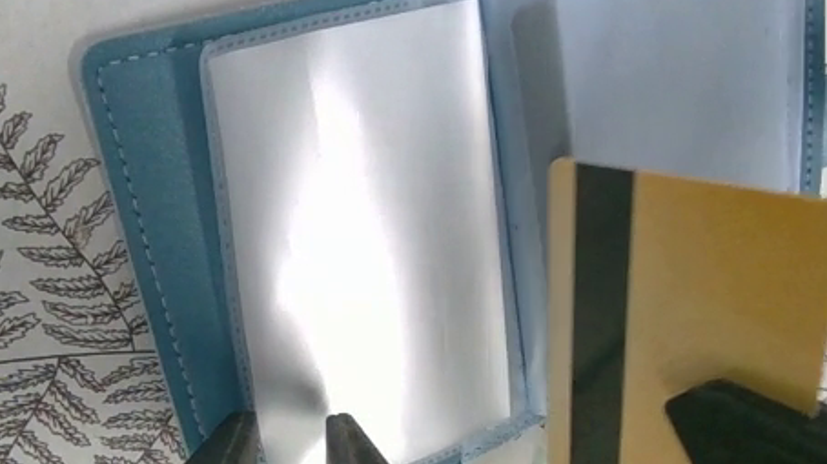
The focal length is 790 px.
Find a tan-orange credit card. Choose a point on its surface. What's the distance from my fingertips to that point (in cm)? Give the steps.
Where the fingertips would meet: at (291, 429), depth ~ 14.9 cm
Tan-orange credit card: at (693, 262), depth ~ 13.5 cm
Forward = object depth - fingertip depth = 13.5 - 14.9 = -1.4 cm
Right of the fingertips ~ 7.0 cm
Down from the fingertips ~ -3.0 cm
Straight-line distance = sqrt(forward**2 + right**2 + down**2) = sqrt((-1.4)**2 + 7.0**2 + (-3.0)**2) = 7.7 cm
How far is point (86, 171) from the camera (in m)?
0.129
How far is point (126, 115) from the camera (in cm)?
12.8
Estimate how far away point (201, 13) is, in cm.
13.0
